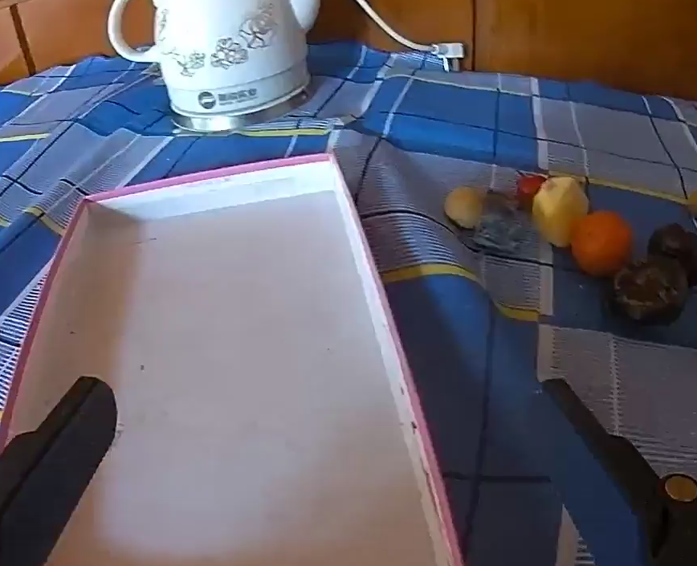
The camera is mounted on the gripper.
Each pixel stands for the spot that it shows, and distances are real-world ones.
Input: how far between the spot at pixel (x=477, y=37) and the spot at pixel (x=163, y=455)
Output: roughly 54.3cm
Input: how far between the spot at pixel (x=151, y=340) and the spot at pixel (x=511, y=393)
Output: roughly 18.7cm
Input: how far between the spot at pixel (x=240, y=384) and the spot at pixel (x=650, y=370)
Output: roughly 21.4cm
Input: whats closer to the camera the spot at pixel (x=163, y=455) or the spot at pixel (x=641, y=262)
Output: the spot at pixel (x=163, y=455)
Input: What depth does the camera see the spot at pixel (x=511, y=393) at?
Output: roughly 20.9cm
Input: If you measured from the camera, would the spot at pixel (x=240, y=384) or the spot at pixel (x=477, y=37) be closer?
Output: the spot at pixel (x=240, y=384)
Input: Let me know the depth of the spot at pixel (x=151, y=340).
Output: roughly 25.7cm
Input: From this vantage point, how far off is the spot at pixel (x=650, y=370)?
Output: roughly 22.7cm
